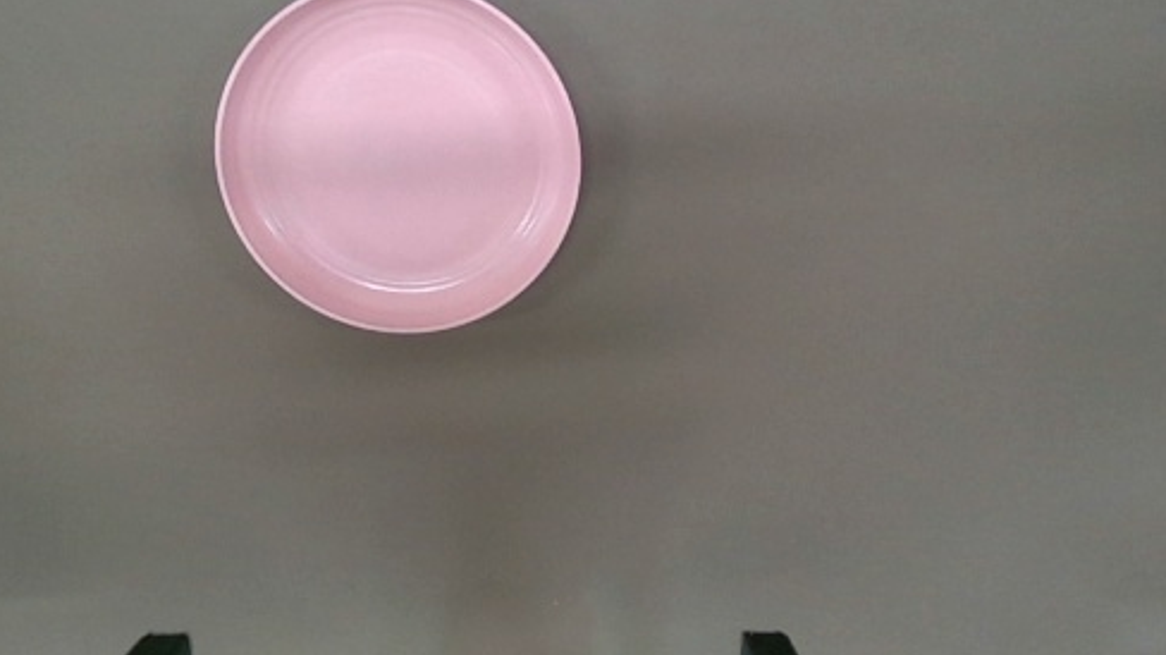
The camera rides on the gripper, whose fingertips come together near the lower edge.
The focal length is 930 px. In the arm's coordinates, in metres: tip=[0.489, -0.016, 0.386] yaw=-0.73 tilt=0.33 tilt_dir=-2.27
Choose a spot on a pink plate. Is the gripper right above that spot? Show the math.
Pink plate: at (395, 125)
Going straight down, the gripper lands at: (500, 133)
Error right in the image ≈ -0.059 m
Error up in the image ≈ 0.005 m
Image right, in the arm's axes = (cos(yaw), sin(yaw)) = (cos(-0.73), sin(-0.73)) = (0.745, -0.667)
Image up, in the arm's axes = (-sin(yaw), cos(yaw)) = (0.667, 0.745)
Move = error right * image right + error up * image up = -0.059 * (0.745, -0.667) + 0.005 * (0.667, 0.745) = (-0.041, 0.043) m
Goal = tip + move = (0.489, -0.016) + (-0.041, 0.043) = (0.448, 0.027) m
Length of the move = sqrt((-0.041)^2 + 0.043^2) = 0.059 m
Lined up (within 0.02 m)? 0.059 >= 0.02, so no
